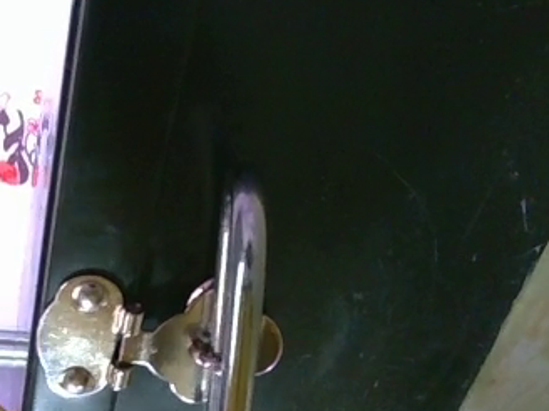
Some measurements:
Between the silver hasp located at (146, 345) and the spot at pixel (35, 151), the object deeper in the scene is the spot at pixel (35, 151).
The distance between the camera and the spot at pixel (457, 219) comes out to 11 centimeters.
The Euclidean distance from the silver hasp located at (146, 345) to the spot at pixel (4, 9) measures 50 centimeters.
